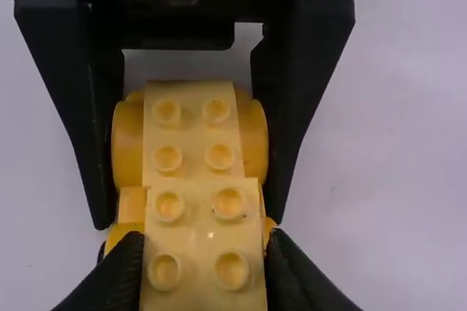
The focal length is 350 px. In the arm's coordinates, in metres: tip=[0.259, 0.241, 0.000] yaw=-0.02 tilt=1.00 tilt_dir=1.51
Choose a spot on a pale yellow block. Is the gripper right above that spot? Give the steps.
Pale yellow block: pixel (204, 284)
Going straight down, the gripper lands at: (204, 249)
Gap right in the picture: about -0.001 m
Gap up in the picture: about -0.010 m
Picture right, in the arm's axes = (cos(yaw), sin(yaw)) = (cos(-0.02), sin(-0.02)) = (1.000, -0.020)
Picture up, in the arm's axes = (-sin(yaw), cos(yaw)) = (0.020, 1.000)
Move = gap right * picture right + gap up * picture up = -0.001 * (1.000, -0.020) + (-0.010) * (0.020, 1.000) = (-0.001, -0.010) m
Goal = tip + move = (0.259, 0.241) + (-0.001, -0.010) = (0.258, 0.231) m
Distance to move = sqrt((-0.001)^2 + (-0.010)^2) = 0.010 m
Lined up (within 0.02 m)? 0.010 < 0.02, so yes
